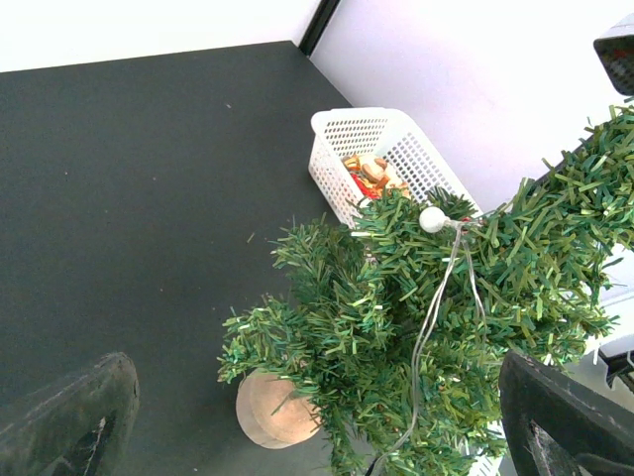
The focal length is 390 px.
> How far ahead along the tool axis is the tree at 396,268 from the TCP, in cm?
approximately 13.7cm
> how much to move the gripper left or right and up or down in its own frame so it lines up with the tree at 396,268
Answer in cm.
right 4.5cm and down 4.7cm
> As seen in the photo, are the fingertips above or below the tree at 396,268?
below
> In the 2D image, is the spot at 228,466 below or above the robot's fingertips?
below
